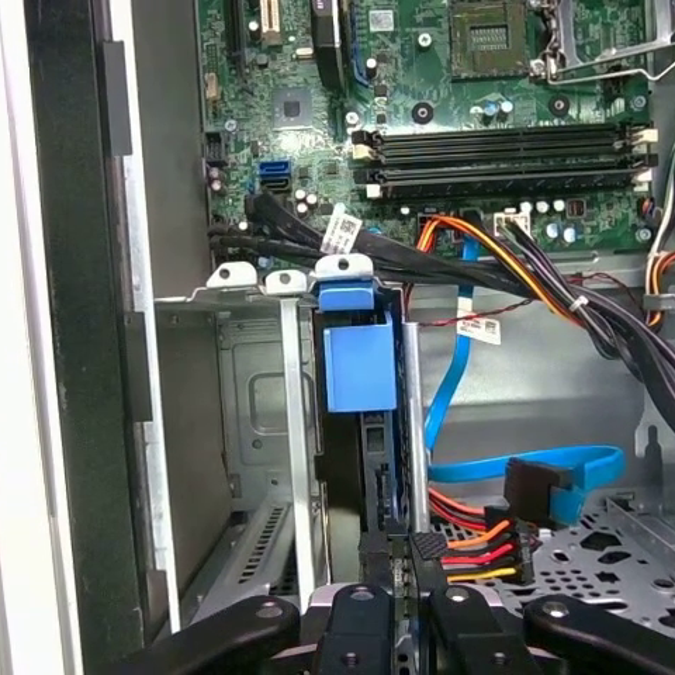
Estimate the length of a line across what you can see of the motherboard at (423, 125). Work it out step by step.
True size ≈ 23.9 cm
Edges: (204, 125), (648, 125)
Apparent size = 648 − 204 = 444 px
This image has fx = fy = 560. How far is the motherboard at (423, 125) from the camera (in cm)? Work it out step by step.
Distance = focal length × true size ÷ apparent size = 560 × 23.9 ÷ 444 = 30.1 cm
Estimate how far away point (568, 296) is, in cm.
25.2
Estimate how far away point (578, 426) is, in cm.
33.1
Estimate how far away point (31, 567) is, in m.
0.338
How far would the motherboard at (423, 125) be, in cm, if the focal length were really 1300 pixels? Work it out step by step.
Distance = focal length × true size ÷ apparent size = 1300 × 23.9 ÷ 444 = 70.0 cm
